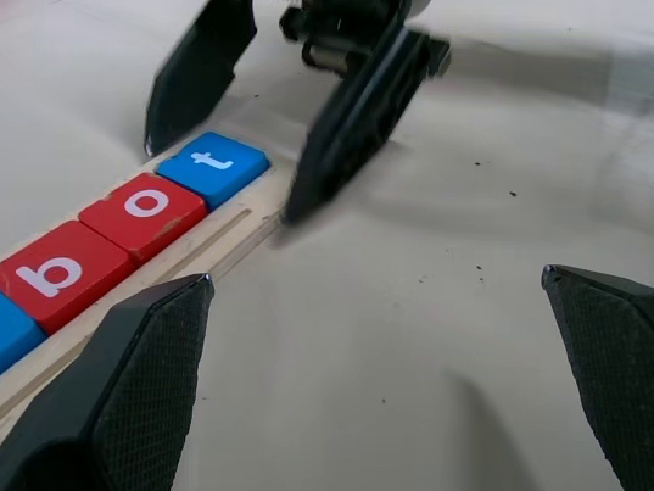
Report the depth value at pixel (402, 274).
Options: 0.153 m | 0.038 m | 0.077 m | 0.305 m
0.153 m
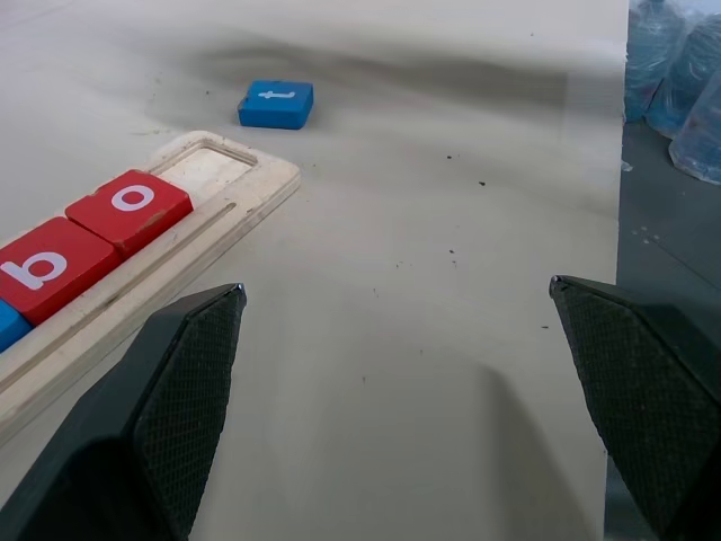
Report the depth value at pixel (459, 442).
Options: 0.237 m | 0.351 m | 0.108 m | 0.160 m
0.108 m
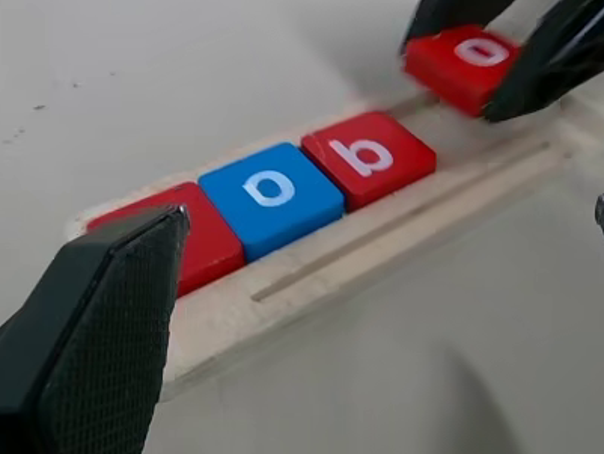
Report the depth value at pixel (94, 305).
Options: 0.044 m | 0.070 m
0.070 m
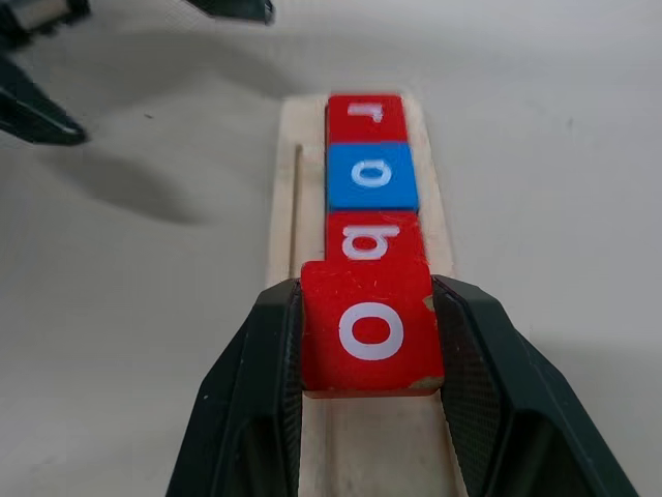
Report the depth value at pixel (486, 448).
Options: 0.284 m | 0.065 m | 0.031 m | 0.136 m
0.065 m
